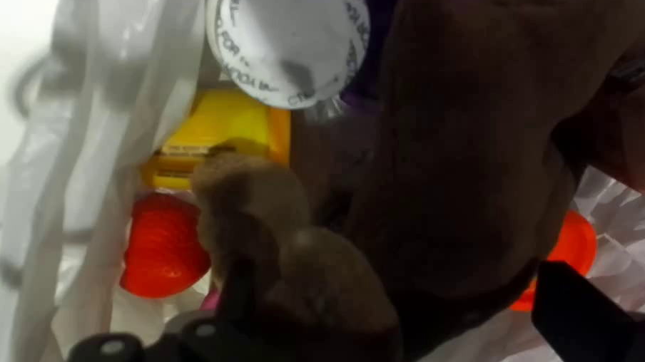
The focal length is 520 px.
Camera-to-point at column 11, row 357 range? (in cm) Digits only.
Answer:
12.7
does the point at column 75, row 169 exceed 9.3 cm in distance from the camera
Answer:
yep
What's the z-distance of the point at column 158, row 326 from the camera? (in cm) Digits only.
Answer:
23.6
The point at column 514, row 142 vs the point at column 635, row 343, which is nearer the lens?
Answer:
point at column 635, row 343
